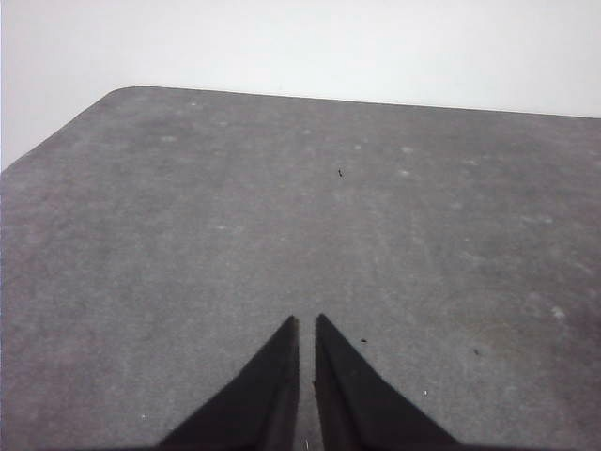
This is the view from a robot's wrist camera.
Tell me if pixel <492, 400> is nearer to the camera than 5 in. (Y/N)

N

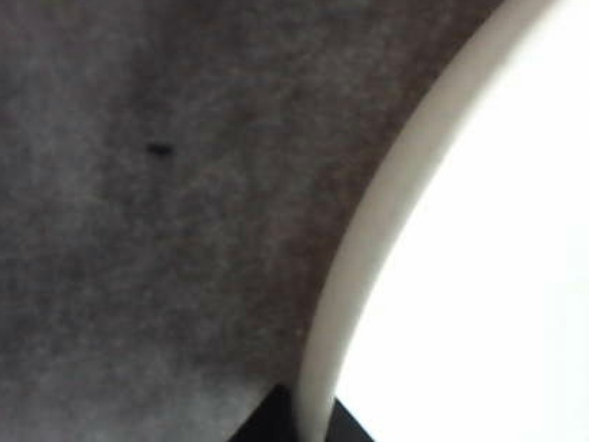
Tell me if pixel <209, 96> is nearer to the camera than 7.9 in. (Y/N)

Y

